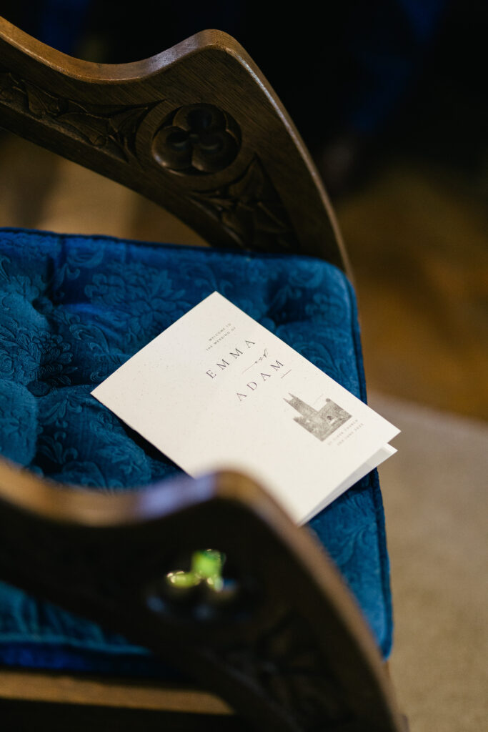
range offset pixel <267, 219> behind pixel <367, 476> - 14.4 cm.
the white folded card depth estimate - 79.3 cm.
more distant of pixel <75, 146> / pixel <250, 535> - Pixel <75, 146>.
